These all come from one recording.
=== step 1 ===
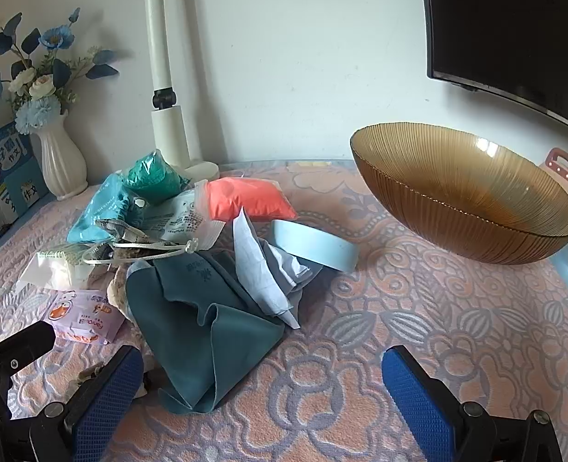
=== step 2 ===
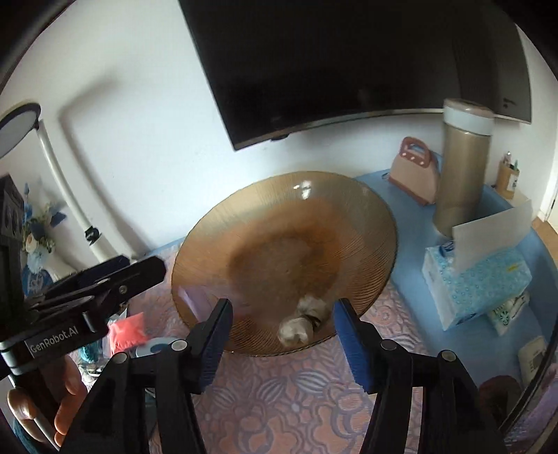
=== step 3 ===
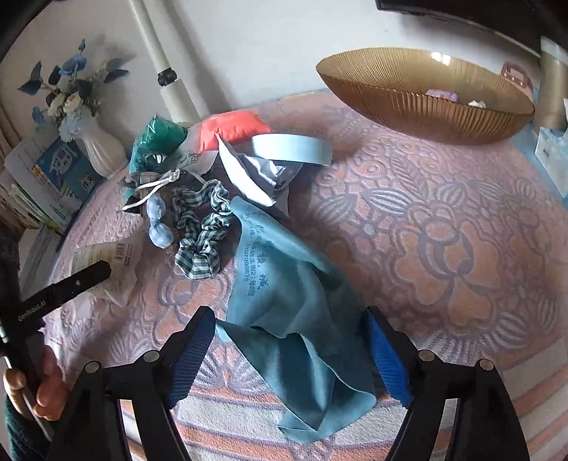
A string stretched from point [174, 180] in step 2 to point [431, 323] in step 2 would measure 18.2 inches.
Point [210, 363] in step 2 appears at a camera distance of 2.8 inches.
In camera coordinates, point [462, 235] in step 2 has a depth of 5.3 inches.
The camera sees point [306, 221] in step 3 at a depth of 6.6 inches.
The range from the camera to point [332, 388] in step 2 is 6.7 inches.
